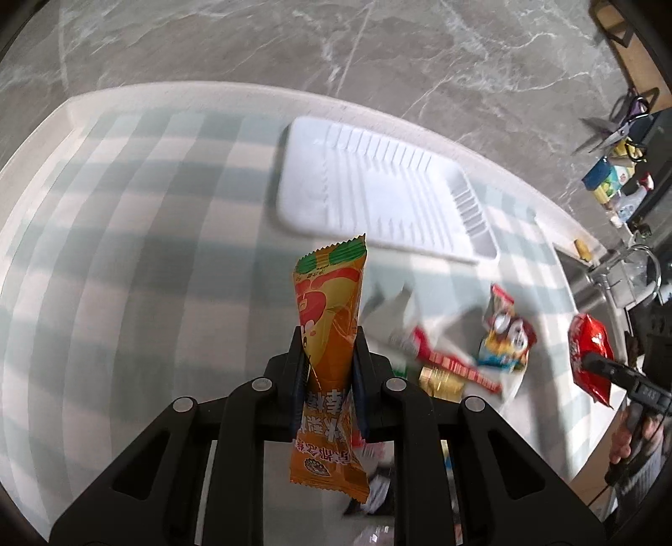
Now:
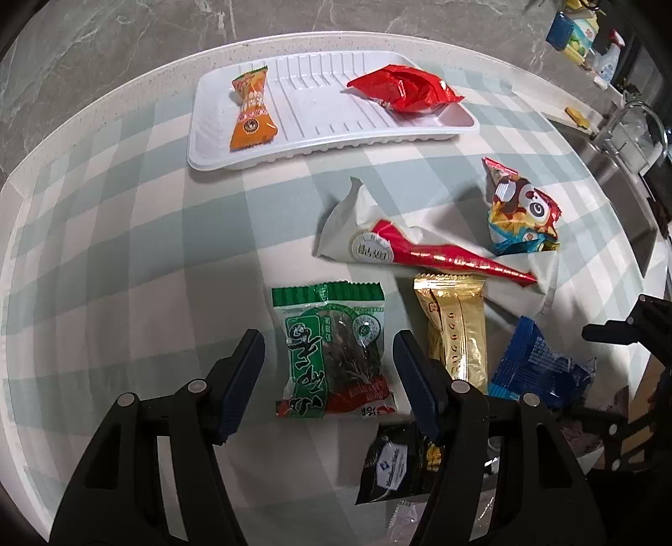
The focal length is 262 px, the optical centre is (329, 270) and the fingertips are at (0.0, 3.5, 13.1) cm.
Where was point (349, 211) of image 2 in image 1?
[397, 313]
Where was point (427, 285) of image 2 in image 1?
[428, 375]
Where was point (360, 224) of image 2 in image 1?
[404, 327]
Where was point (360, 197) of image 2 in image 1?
[408, 305]
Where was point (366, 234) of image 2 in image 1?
[406, 336]
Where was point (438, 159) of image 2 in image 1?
[459, 277]
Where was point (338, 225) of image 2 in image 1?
[385, 318]
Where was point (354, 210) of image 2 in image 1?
[402, 314]
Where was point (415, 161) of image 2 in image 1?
[442, 274]
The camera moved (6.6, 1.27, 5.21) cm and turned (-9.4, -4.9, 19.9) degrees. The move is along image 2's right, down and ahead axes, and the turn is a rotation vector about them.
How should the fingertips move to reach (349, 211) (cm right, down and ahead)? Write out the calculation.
Same point in image 1: (397, 313)
Lens distortion: small
With the camera's turn undone = (397, 313) rotated by (9.4, 4.9, -19.9) degrees = (424, 241)
Parallax in x = 424 - 349 = 75 px
Pixels from centre = 424 - 329 = 95 px
Depth = (focal length · move right - pixels from centre · move ahead) / parallax = (262 · 6.6 - 95 · 5.21) / 75 = (1729.2 - 494.95) / 75 = 1234.25 / 75 = 16.5 cm
Right of the camera = (x - centre x) · depth / focal length = (349 - 329) · 16.5 / 262 = 1.3 cm
Down from the camera = (y - centre y) · depth / focal length = (211 - 270) · 16.5 / 262 = -3.7 cm
From the fingertips = (right, down, depth) - fingertips = (1.3, -3.7, 16.5) - (0.0, 3.5, 13.1) = (1.3, -7.2, 3.4) cm
Between the fingers? no
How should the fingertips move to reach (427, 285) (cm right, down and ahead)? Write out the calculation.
Same point in image 1: (428, 375)
Lens distortion: too large to triangulate
Estimated depth ≈ 15.0 cm
Right of the camera ≈ 5.9 cm
Down from the camera ≈ 0.9 cm
From the fingertips = (right, down, depth) - fingertips = (5.9, 0.9, 15.0) - (0.0, 3.5, 13.1) = (5.9, -2.6, 1.9) cm
Between the fingers? no
